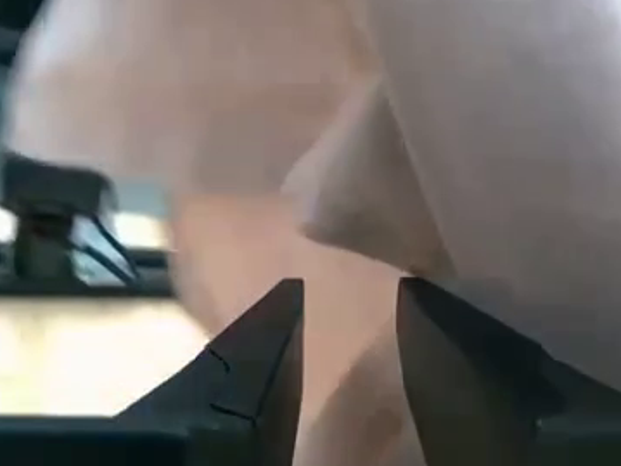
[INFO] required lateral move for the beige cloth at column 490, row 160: right
